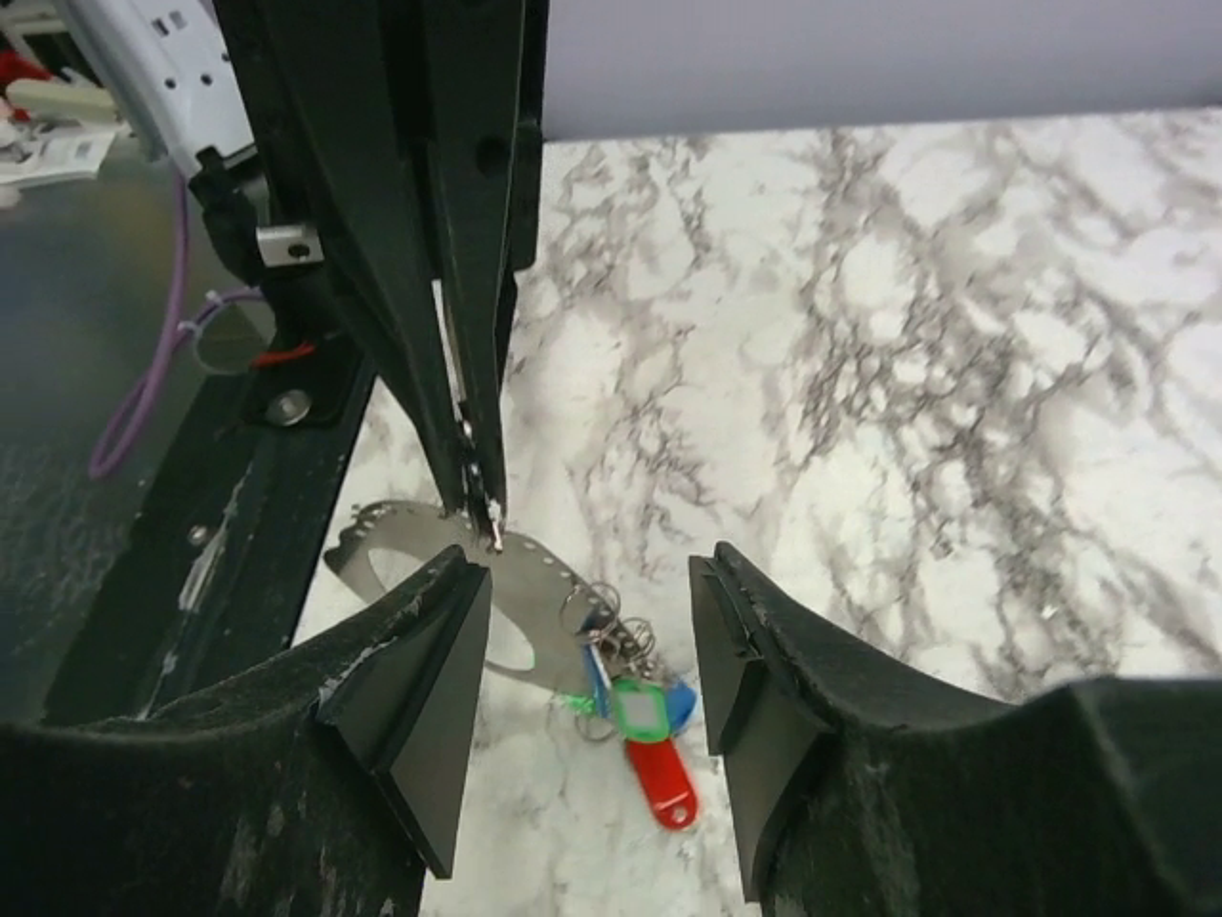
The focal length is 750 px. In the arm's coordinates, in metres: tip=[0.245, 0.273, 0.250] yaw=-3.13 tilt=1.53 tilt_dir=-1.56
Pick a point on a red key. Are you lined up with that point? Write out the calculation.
Red key: pixel (659, 768)
Spot straight below the gripper: (634, 827)
Offset right in the picture ≈ 0.012 m
Offset up in the picture ≈ 0.023 m
Picture right, in the arm's axes = (cos(yaw), sin(yaw)) = (cos(-3.13), sin(-3.13)) = (-1.000, -0.012)
Picture up, in the arm's axes = (-sin(yaw), cos(yaw)) = (0.012, -1.000)
Move = offset right × picture right + offset up × picture up = 0.012 × (-1.000, -0.012) + 0.023 × (0.012, -1.000) = (-0.012, -0.023) m
New position = tip + move = (0.245, 0.273) + (-0.012, -0.023) = (0.233, 0.250) m
Length of the move = √((-0.012)² + (-0.023)²) = 0.026 m
Lined up (within 0.02 m)? 0.026 ≥ 0.02, so no
